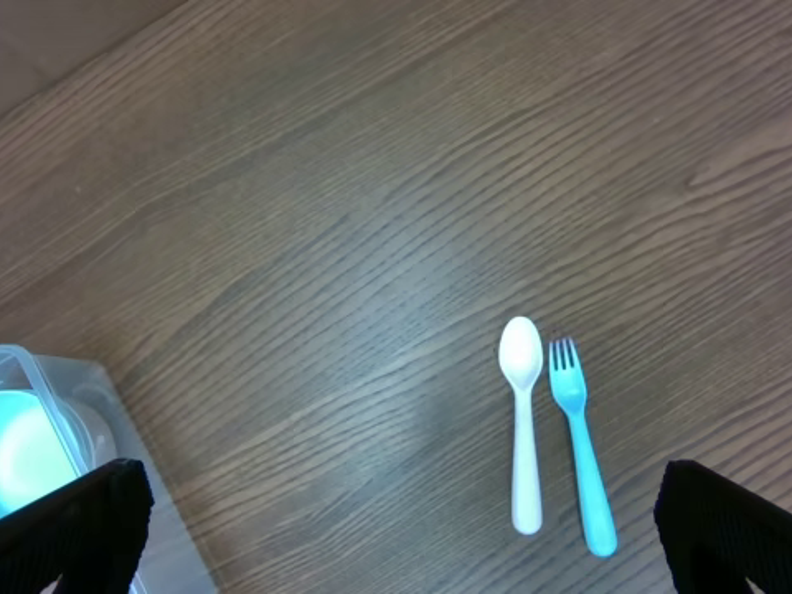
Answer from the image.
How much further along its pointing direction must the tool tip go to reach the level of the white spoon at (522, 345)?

Roughly 28.1 centimetres.

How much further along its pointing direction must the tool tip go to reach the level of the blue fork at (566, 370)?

Roughly 27.2 centimetres.

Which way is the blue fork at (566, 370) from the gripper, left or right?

Going by the photo, right.

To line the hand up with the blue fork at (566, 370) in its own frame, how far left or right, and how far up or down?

To line the gripper up with the blue fork at (566, 370) in its own frame, it should move 12.8 centimetres to the right and 14.7 centimetres down.

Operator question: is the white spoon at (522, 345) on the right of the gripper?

yep

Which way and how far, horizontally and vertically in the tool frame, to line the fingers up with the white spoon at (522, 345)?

It's 9.4 centimetres to the right and 13.2 centimetres down in the gripper's frame.

